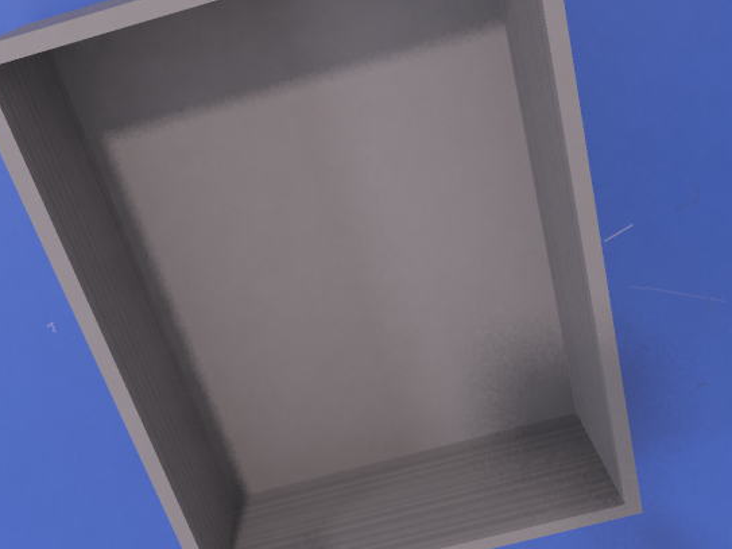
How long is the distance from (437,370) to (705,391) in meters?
0.088

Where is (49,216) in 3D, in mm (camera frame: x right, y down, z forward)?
(-70, -13, 179)

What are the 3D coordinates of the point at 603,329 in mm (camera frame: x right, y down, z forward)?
(57, 13, 200)

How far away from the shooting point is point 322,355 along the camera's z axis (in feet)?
0.814

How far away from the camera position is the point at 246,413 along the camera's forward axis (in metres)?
0.255

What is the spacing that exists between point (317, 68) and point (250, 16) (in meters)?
0.021

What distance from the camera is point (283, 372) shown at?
25.0cm

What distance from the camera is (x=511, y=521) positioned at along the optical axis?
227 mm

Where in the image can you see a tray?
[333,247]

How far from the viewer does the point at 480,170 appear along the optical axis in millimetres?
228

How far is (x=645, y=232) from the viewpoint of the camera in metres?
0.242

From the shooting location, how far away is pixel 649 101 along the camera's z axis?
0.226m

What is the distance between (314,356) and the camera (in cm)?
24.8
